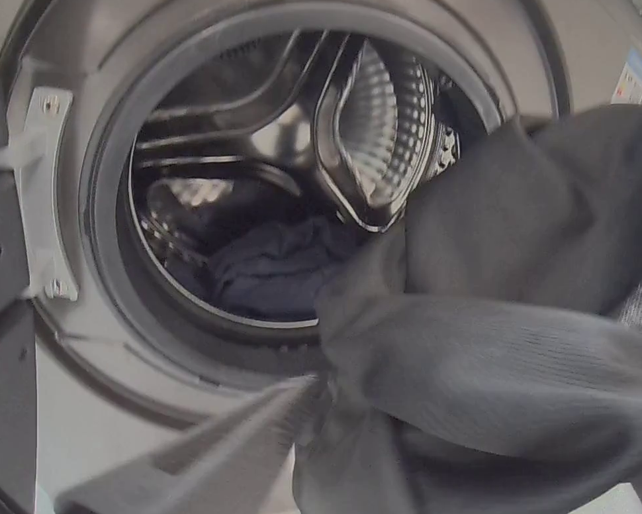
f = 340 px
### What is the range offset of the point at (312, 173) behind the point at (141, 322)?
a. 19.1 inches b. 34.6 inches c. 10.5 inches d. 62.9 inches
c. 10.5 inches

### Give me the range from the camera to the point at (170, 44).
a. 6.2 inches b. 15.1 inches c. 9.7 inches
a. 6.2 inches

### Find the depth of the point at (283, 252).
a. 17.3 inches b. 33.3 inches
a. 17.3 inches

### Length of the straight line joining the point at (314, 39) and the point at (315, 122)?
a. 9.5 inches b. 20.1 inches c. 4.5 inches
c. 4.5 inches

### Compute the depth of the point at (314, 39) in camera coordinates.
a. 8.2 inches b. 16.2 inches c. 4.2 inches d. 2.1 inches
b. 16.2 inches

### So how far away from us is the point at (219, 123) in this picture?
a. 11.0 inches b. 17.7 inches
b. 17.7 inches

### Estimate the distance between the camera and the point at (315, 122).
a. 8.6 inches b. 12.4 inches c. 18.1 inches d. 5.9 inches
c. 18.1 inches

